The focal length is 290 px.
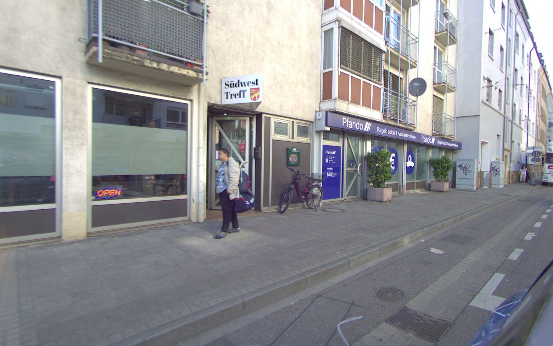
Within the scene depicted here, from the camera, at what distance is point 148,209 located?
5.65 m

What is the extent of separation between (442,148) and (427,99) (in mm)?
3758

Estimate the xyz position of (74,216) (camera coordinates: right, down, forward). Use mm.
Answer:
(-3312, 752, 4783)

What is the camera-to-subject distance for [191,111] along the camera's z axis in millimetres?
6220

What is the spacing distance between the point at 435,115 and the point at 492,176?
7817 mm

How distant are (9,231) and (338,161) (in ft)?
28.1

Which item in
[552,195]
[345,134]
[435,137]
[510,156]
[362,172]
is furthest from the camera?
[510,156]

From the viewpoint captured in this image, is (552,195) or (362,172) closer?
(362,172)

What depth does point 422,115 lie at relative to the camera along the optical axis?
14860mm

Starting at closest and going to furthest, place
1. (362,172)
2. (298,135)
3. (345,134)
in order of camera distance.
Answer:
(298,135)
(345,134)
(362,172)

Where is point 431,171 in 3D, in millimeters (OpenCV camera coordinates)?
(8894, 117, 16001)

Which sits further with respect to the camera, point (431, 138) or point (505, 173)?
point (505, 173)

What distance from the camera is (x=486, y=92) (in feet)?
59.8

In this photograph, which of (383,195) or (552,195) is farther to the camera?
(552,195)

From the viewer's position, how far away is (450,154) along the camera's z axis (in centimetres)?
1871

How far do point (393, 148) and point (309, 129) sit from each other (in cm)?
589

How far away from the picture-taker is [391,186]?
12.8 metres

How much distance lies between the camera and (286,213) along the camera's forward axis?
25.2 ft

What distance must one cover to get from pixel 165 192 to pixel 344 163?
6213mm

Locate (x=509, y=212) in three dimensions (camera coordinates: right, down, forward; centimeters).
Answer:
(808, 139, 976)

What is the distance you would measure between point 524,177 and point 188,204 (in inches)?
1232

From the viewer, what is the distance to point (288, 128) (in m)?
8.31

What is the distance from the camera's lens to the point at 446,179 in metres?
17.8
